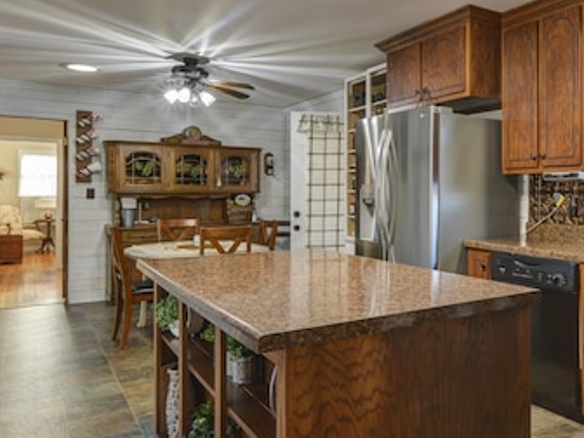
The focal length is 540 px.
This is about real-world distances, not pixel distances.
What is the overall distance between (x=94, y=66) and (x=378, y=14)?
2.72 metres

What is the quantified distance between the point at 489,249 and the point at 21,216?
991cm

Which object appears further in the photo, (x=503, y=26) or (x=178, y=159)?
(x=178, y=159)

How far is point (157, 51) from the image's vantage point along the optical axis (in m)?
4.32

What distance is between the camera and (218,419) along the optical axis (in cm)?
158

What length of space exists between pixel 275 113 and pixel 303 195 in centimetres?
195

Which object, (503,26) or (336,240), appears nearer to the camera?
(503,26)

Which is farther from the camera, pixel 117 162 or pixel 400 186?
pixel 117 162

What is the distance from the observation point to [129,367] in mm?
3731

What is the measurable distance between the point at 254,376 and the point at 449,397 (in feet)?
2.10

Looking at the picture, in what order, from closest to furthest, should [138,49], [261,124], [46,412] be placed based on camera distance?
[46,412], [138,49], [261,124]

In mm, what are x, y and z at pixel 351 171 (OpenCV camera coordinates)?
(560, -431, 4829)

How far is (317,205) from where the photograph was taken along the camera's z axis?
5.26 meters

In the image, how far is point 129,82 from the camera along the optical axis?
553 cm

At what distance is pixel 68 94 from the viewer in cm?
588

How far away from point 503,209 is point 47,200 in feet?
32.5

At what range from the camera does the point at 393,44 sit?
3785 millimetres

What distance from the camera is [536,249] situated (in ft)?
8.66

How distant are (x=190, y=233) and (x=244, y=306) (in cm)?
387

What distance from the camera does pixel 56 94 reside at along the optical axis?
5837mm

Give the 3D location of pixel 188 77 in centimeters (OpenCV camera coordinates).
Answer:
(-77, -109, 432)

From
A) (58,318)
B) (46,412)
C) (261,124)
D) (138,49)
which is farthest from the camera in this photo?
(261,124)

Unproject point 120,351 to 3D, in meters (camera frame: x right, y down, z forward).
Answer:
(-1.21, 0.96, 4.09)
